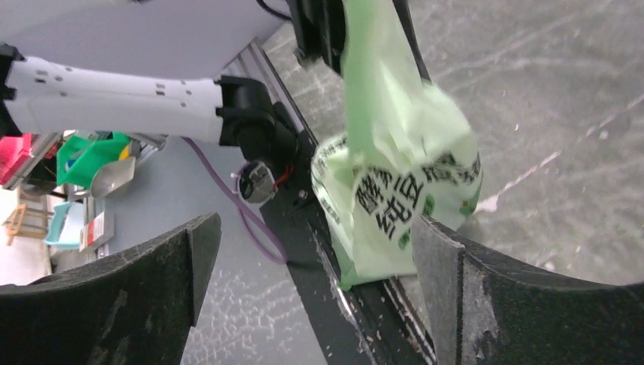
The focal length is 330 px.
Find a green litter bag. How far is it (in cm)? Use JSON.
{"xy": [412, 117], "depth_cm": 17.1}
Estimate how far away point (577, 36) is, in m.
0.366
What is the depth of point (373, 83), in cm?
16.3
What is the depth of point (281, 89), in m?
0.583
